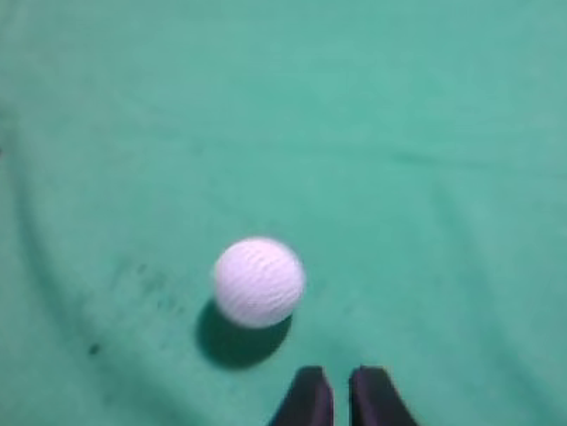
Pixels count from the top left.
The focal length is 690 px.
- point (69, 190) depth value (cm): 37
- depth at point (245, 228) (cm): 35
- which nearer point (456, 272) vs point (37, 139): point (456, 272)
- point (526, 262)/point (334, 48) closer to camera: point (526, 262)
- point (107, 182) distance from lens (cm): 37
